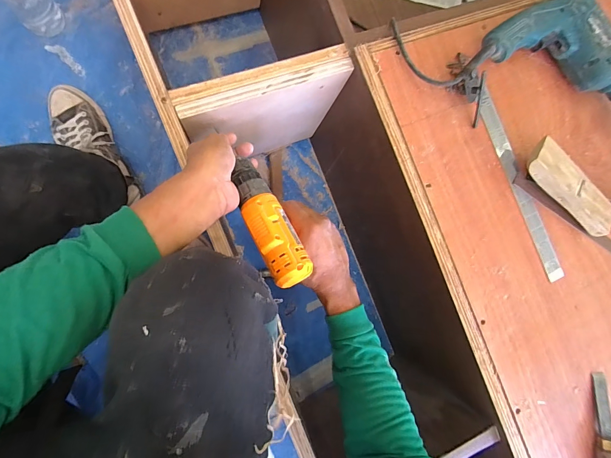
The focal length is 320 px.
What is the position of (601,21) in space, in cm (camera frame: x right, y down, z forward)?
(42.2, -29.6, 45.8)

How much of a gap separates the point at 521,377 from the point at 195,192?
52.5 centimetres

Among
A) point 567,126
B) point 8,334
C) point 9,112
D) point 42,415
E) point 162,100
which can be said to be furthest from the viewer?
point 9,112

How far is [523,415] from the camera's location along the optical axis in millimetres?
468

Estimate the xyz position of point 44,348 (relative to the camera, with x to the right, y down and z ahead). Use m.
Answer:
(-0.208, 0.096, 0.257)

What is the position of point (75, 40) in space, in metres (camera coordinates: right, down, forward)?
(-0.489, -0.400, 0.682)

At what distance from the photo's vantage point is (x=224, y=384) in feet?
0.833

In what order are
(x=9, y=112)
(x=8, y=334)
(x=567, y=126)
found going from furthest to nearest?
(x=9, y=112) > (x=567, y=126) > (x=8, y=334)

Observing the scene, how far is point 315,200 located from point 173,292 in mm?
559

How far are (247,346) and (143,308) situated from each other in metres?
0.088

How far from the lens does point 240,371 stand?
0.869 ft

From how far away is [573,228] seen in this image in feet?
1.640

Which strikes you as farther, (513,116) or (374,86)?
(513,116)

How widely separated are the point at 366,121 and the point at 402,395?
1.275 feet

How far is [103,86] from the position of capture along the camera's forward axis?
0.677 meters

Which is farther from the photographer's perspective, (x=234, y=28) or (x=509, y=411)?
(x=234, y=28)

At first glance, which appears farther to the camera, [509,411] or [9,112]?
[9,112]

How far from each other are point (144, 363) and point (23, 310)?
0.102 m

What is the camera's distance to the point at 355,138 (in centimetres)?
55.2

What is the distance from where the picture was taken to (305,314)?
0.758m

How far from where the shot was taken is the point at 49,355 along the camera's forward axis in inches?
10.40

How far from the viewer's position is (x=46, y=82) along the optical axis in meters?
0.663

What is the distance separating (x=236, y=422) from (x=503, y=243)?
438 mm
